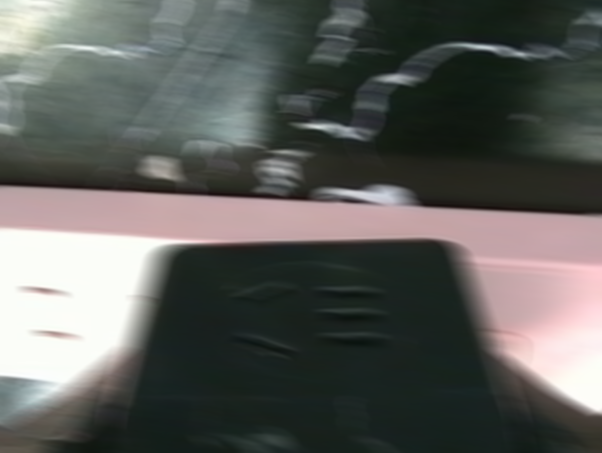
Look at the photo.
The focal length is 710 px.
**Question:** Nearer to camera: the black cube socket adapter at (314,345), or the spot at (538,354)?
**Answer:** the black cube socket adapter at (314,345)

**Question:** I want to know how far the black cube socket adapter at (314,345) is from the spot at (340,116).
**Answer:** about 69 mm

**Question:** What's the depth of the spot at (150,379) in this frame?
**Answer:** about 104 mm

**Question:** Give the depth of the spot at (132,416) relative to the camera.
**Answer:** about 99 mm

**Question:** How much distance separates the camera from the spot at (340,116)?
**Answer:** about 162 mm

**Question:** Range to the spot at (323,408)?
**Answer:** about 99 mm

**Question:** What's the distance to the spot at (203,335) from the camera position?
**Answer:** about 111 mm

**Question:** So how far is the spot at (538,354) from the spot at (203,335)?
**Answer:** about 76 mm

